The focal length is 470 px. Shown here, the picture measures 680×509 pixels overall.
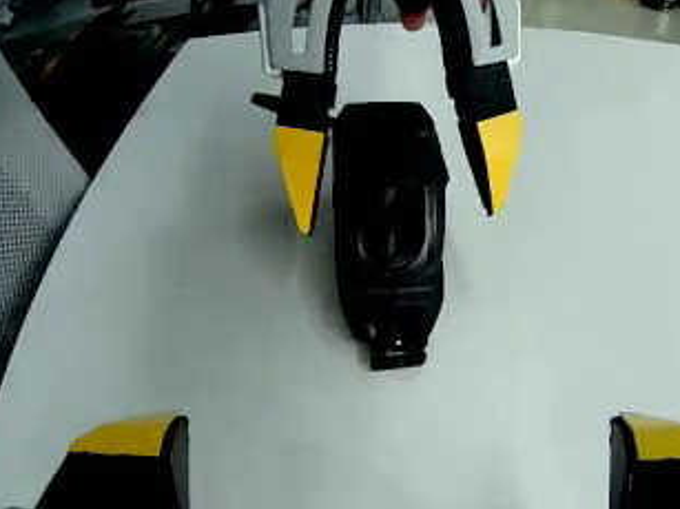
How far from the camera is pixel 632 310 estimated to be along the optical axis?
20.6 cm

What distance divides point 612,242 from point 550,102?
6.73 inches

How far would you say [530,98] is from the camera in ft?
1.190

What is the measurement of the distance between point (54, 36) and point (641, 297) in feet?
3.992

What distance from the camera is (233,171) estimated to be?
0.993 ft

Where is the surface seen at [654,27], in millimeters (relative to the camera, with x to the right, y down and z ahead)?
(2298, -1628, 2587)

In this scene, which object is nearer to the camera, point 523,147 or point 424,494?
point 424,494

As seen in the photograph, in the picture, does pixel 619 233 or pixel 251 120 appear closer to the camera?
pixel 619 233

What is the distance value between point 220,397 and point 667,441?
16.7 centimetres

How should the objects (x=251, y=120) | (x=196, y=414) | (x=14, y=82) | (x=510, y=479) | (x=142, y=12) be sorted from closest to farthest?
(x=510, y=479) < (x=196, y=414) < (x=14, y=82) < (x=251, y=120) < (x=142, y=12)

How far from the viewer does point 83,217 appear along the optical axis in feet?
0.902

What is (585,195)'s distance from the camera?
0.888 ft

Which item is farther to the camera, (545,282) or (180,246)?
(180,246)

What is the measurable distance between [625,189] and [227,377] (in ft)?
0.890

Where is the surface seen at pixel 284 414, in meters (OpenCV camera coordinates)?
(-0.023, 0.066, 0.184)

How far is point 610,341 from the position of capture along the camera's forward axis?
196 millimetres

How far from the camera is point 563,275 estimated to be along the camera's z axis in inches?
8.94

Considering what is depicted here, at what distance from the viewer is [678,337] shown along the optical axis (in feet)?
0.626

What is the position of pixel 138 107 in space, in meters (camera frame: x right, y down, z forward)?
(-0.183, -0.126, 0.379)

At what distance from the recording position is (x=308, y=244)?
0.827 feet

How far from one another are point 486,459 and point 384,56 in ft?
1.246

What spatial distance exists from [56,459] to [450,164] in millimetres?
281

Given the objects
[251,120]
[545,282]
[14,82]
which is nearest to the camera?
[545,282]
